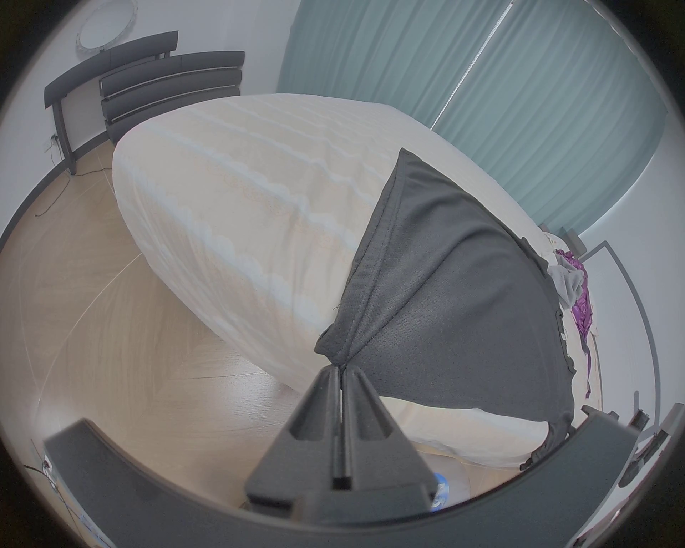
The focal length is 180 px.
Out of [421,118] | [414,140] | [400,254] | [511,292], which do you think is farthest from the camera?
[421,118]

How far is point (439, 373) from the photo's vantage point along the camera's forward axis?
0.449 ft

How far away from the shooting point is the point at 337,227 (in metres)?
0.168

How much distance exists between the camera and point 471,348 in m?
0.156

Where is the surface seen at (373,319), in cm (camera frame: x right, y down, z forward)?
(2.2, 3.3, 13.2)

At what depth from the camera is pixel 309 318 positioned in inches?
5.22

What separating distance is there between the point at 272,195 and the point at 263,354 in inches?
7.24

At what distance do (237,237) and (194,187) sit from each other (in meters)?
0.082

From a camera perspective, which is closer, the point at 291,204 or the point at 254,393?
the point at 291,204

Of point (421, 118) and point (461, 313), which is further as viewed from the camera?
point (421, 118)

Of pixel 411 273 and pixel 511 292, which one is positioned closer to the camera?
pixel 411 273

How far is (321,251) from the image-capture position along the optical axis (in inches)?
5.96

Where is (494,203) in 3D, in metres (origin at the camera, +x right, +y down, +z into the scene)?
(0.505, -0.234, 0.484)

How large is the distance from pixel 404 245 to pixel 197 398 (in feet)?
1.871

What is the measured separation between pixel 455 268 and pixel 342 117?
44.8 cm

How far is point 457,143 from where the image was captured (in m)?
1.152

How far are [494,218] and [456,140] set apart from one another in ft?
4.471

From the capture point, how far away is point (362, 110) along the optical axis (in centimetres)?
51.2

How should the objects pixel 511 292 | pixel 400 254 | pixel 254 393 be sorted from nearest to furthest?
1. pixel 400 254
2. pixel 511 292
3. pixel 254 393

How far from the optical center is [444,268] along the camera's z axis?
7.42 inches

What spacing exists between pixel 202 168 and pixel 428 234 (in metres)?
0.263

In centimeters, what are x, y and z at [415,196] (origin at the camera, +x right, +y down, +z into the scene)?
(10.0, -10.8, 23.5)

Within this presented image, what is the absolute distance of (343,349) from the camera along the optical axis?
0.115m
